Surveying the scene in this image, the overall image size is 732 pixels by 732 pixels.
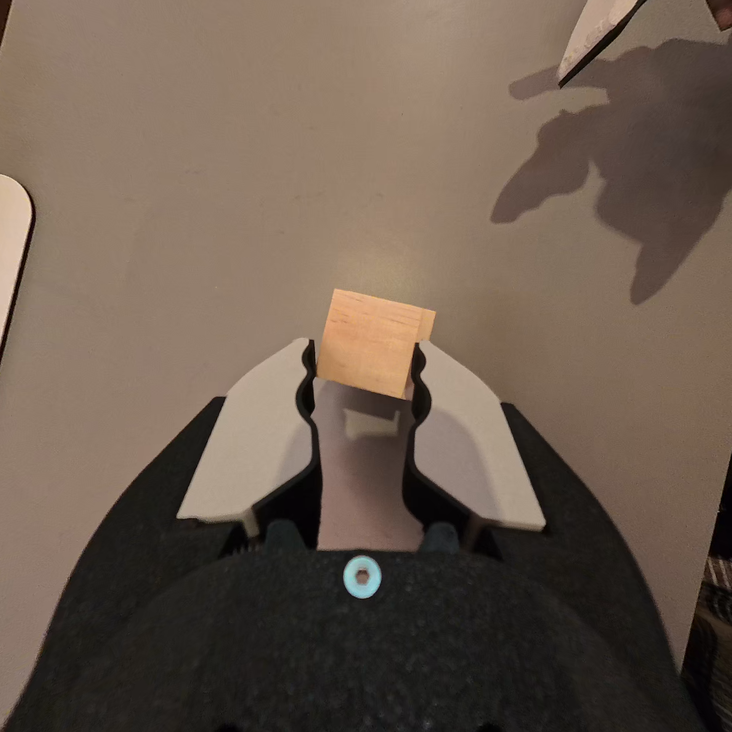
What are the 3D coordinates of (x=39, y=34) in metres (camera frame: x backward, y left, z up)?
(-0.232, 0.247, 0.250)

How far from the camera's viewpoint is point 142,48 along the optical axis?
228 millimetres

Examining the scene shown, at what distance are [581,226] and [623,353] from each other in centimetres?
9.2

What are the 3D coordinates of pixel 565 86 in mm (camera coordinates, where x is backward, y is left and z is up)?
(-214, -139, 195)

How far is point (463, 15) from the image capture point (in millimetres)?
218

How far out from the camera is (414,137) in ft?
0.718

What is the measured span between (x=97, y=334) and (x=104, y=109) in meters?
0.168

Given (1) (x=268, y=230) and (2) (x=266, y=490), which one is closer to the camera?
(2) (x=266, y=490)

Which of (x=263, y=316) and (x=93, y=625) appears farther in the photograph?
(x=263, y=316)

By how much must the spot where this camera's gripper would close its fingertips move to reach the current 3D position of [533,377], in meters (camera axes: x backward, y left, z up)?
(-0.069, -0.117, -0.018)

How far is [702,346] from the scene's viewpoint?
8.16 inches

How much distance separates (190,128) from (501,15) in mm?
237

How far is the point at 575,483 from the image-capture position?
6.9cm

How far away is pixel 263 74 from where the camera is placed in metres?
0.224

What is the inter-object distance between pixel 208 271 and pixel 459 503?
0.231 m

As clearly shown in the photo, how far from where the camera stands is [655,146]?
0.211 m

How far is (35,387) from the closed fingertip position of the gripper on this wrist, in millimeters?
260

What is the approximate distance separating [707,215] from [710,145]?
48mm

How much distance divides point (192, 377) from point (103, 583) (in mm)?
193

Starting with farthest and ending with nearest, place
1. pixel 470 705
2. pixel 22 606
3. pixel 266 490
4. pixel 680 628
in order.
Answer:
pixel 22 606
pixel 680 628
pixel 266 490
pixel 470 705

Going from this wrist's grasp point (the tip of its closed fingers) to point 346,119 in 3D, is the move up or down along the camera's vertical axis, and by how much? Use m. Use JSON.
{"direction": "up", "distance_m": 0.168}

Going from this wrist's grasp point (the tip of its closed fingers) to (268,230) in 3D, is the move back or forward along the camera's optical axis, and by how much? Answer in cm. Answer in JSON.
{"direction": "forward", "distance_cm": 7.9}

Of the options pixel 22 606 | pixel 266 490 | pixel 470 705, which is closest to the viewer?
pixel 470 705

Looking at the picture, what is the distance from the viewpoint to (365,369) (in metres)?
0.129

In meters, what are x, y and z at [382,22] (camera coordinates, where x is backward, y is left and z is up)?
(-0.221, -0.012, 0.247)

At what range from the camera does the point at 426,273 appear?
0.712 feet

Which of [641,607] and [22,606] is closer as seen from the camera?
[641,607]
